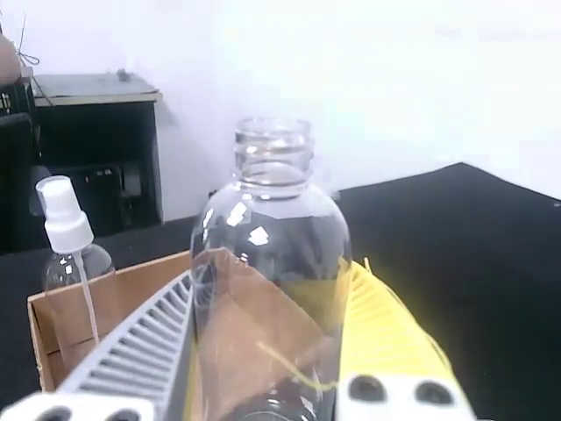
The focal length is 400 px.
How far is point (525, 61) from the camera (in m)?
0.64
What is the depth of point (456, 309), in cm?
38.6
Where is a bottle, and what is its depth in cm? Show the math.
Position in the image: (272, 243)
Edge pixels: (192, 269), (349, 269)
Apparent span = 349 - 192 = 157 px
Real span ≈ 4.1 cm
Depth = focal length × real span / apparent span = 400 × 4.1 / 157 = 10.4 cm
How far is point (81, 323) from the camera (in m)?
0.23
